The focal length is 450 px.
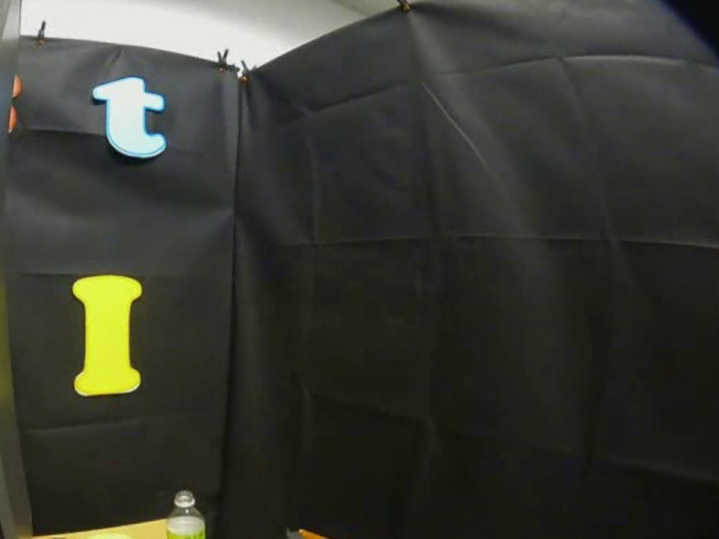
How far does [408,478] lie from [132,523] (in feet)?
2.661

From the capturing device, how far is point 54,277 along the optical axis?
852mm

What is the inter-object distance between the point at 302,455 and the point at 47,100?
1247mm

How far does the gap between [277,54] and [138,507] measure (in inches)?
70.82

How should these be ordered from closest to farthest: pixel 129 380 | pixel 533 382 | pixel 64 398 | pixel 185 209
pixel 533 382 < pixel 64 398 < pixel 129 380 < pixel 185 209

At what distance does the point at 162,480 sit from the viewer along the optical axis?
1020mm

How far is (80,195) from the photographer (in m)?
0.920

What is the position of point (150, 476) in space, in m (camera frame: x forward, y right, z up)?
(0.991, -0.544, -0.652)

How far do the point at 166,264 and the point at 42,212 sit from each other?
36.7 cm

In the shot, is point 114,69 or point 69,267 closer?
point 69,267

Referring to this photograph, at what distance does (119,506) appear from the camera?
907 mm

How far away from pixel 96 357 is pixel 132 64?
97.5cm

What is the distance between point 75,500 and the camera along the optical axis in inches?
31.95

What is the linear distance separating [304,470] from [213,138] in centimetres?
108.8

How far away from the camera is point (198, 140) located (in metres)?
1.193

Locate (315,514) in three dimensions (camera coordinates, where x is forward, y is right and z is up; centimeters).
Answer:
(96.4, -5.8, -68.8)

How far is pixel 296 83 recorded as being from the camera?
1131 millimetres

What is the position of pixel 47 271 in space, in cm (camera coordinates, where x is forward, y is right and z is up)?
(84.0, -71.0, 1.9)

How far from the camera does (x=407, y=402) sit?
84.3 cm

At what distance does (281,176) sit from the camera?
45.61 inches

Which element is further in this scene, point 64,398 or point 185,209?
point 185,209

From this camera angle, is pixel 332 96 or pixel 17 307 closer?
pixel 17 307

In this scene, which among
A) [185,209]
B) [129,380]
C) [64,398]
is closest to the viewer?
[64,398]
